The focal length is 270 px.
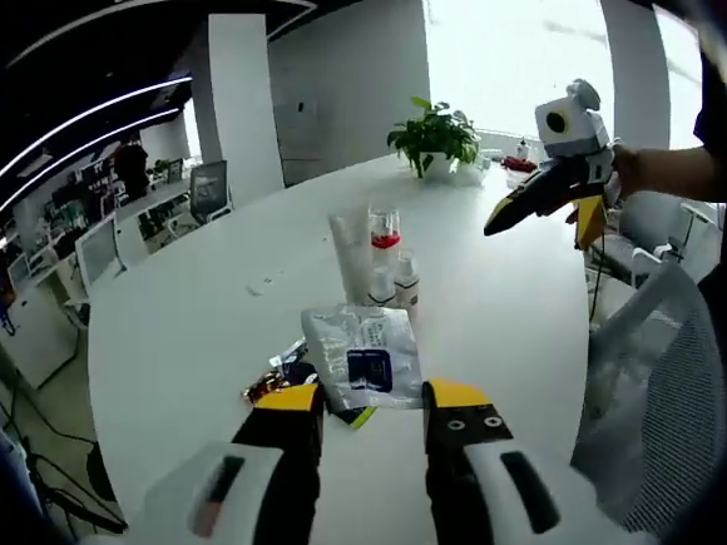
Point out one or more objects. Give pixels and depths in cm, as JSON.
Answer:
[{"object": "potted plant", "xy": [431, 139], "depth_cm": 91.5}, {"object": "large white meeting table", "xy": [214, 326], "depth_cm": 42.9}]

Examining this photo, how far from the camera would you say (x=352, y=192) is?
0.998 metres

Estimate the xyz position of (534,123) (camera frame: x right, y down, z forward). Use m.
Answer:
(1.501, -1.296, 1.683)

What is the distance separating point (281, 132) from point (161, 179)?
7.261 ft

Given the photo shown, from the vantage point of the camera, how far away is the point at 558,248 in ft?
1.735

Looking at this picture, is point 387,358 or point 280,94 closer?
point 387,358

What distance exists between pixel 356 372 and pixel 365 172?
1.280 metres

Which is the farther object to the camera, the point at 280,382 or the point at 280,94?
the point at 280,94

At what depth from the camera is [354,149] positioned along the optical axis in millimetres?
2891

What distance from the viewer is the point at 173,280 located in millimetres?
582

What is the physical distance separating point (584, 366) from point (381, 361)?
0.359 m

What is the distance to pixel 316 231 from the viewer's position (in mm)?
717

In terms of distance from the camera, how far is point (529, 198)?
9.17 inches

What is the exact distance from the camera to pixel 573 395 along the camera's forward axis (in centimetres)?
23.8

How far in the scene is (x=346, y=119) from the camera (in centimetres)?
272.4

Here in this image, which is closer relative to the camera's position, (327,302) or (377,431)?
(377,431)

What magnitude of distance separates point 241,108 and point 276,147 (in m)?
0.657

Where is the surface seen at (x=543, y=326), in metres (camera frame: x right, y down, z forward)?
(0.289, 0.090, 0.349)
